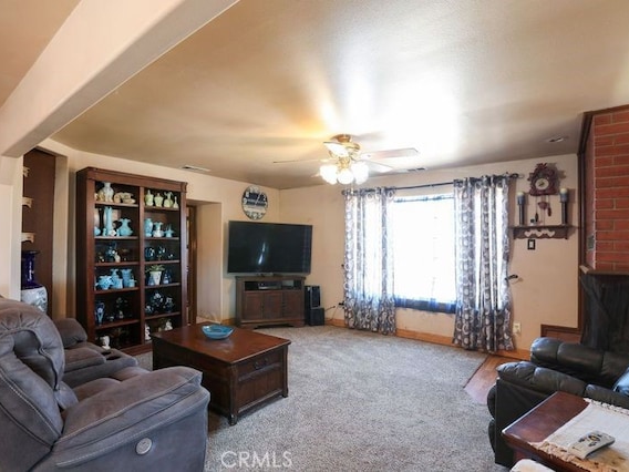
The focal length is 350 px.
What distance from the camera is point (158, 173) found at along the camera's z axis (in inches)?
174

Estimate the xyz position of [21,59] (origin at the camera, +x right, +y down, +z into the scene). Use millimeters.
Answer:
(-1582, -954, 1801)

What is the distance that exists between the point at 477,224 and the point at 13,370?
447 centimetres

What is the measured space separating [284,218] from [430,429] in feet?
14.3

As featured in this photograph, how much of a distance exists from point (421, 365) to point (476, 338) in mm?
1017

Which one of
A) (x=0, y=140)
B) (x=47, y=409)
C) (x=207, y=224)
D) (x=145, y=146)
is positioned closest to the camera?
(x=47, y=409)

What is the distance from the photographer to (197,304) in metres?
5.61

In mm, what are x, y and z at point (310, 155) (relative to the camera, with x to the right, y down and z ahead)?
(-48, -892, 3843)

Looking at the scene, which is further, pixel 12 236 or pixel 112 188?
pixel 112 188

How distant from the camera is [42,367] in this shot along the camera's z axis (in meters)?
1.27

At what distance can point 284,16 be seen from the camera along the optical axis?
1.48 m

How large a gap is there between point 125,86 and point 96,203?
200 cm

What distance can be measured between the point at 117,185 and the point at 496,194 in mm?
4540

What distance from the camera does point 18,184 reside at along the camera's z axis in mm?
2872

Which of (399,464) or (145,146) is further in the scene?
(145,146)

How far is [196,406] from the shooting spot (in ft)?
5.10

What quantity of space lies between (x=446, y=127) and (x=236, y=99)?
1779 mm

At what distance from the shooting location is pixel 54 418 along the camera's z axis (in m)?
1.21

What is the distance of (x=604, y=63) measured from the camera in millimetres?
1938

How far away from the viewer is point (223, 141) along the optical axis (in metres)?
3.30

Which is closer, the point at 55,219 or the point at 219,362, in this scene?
the point at 219,362

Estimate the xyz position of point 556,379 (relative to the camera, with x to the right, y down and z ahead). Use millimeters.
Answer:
(1194, 710, 1765)

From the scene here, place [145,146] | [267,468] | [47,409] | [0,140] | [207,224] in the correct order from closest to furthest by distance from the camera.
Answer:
[47,409]
[267,468]
[0,140]
[145,146]
[207,224]
